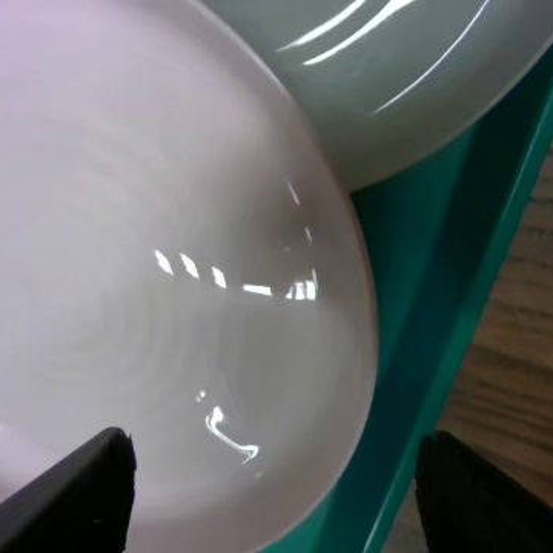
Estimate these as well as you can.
> Which vertical line of a 3x3 composition grid lies closer to the teal tray at column 486, row 292: right or left?
a: left
b: right
b
> Suppose the right side of the image were blacked out. Would the part of the teal tray at column 486, row 292 be hidden?
a: yes
b: no
a
